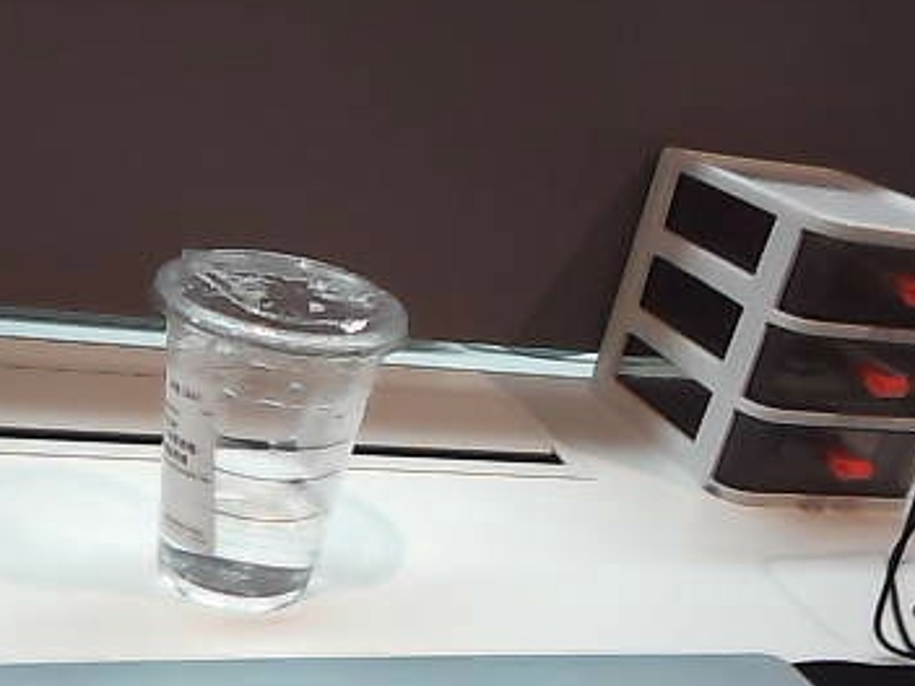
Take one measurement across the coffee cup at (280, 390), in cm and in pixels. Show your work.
True span ≈ 13.6 cm
Endpoints: (280, 255), (280, 604)
Apparent span = 604 - 255 = 349 px
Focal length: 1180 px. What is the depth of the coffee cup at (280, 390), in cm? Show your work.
Distance = focal length × true span / apparent span = 1180 × 13.6 / 349 = 46.0 cm
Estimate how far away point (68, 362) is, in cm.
66.2
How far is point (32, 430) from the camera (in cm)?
57.3
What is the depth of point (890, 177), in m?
0.756
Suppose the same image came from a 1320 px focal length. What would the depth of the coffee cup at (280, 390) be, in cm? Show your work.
Distance = focal length × true span / apparent span = 1320 × 13.6 / 349 = 51.4 cm
